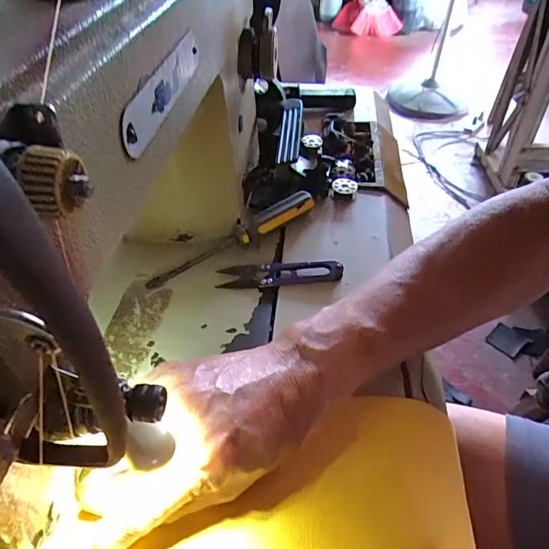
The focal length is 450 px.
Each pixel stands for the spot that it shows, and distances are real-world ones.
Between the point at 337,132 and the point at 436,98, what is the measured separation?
2.196m

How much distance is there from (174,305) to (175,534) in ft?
0.537

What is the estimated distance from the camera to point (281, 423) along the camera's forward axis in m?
0.226

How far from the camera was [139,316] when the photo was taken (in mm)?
342

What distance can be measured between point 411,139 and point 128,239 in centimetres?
199.0

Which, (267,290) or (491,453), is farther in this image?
(491,453)

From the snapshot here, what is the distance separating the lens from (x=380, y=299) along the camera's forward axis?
0.276 m

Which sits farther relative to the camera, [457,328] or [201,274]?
[201,274]

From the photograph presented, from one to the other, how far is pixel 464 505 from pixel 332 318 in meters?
0.130

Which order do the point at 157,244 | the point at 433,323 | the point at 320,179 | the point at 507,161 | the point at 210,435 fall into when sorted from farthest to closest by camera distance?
the point at 507,161 > the point at 320,179 > the point at 157,244 > the point at 433,323 > the point at 210,435

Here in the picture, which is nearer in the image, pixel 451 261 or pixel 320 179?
pixel 451 261

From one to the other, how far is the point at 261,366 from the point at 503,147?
80.44 inches

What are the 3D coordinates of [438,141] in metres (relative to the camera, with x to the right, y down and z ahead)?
(0.781, -0.634, 2.132)

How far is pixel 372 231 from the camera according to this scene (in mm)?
413

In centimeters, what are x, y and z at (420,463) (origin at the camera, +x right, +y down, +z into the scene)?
(8.8, 11.4, 27.0)

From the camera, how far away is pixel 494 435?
17.61 inches

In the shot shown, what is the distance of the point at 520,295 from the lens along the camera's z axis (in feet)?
1.003

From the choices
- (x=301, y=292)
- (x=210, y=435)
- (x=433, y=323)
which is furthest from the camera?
(x=301, y=292)

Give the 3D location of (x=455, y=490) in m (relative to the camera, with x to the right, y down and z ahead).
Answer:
(0.106, 0.127, 0.262)

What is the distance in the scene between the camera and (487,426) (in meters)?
0.456

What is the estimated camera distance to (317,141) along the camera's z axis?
516 millimetres

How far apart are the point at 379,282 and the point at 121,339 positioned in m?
0.187

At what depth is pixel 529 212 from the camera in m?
0.296
